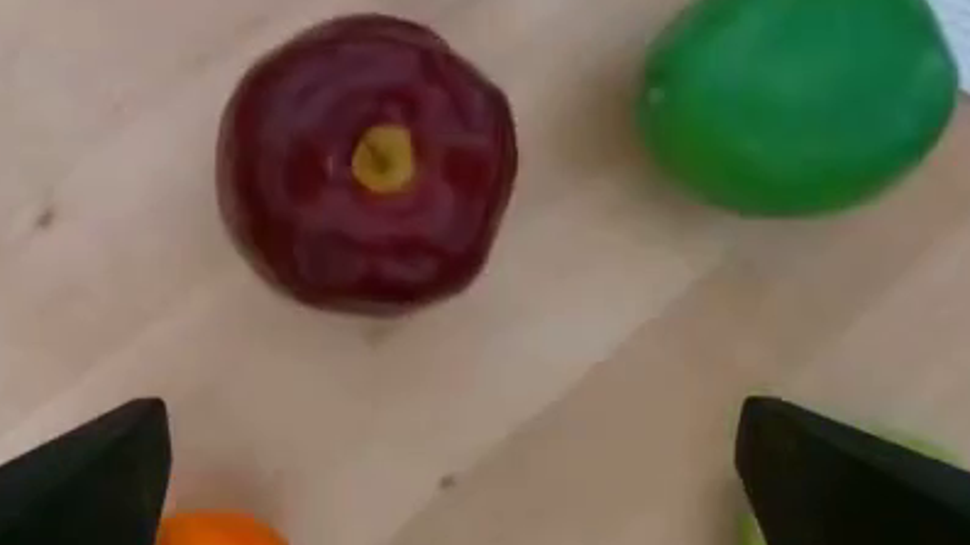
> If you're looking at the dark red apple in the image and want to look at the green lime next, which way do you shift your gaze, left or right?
Right.
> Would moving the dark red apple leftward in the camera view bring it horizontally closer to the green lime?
No.
